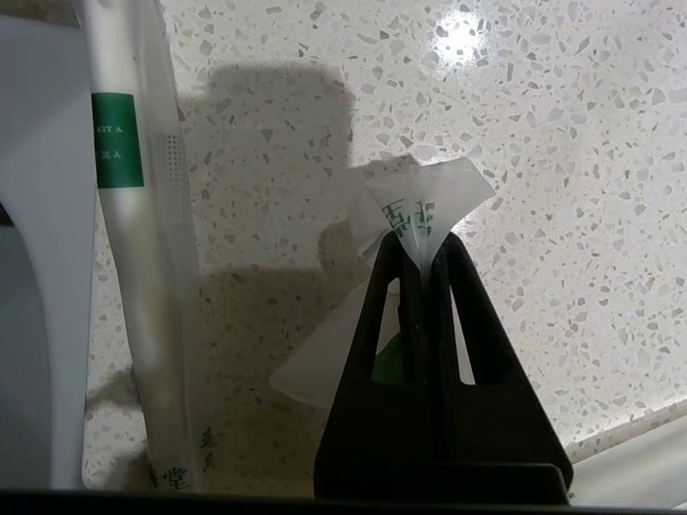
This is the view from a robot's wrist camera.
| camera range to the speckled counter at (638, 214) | 17.1 cm |
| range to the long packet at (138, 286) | 15.8 cm |
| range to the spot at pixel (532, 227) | 17.3 cm |
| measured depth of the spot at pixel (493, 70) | 16.5 cm |
